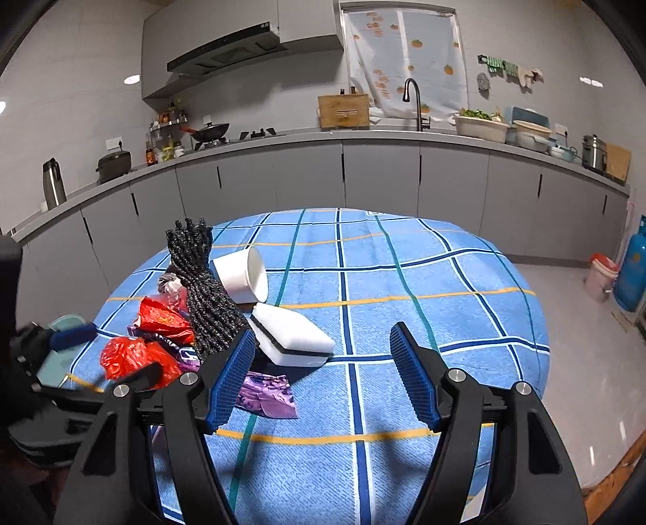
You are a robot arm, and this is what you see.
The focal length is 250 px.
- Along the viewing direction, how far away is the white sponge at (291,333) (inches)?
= 6.9
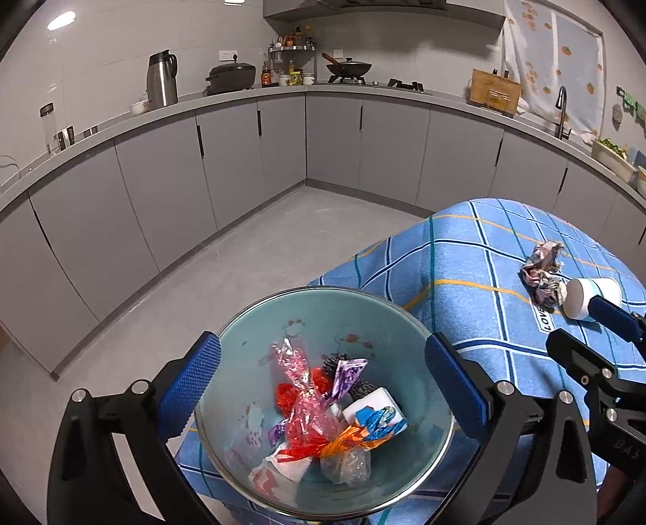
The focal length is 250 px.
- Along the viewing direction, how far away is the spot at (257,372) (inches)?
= 11.1
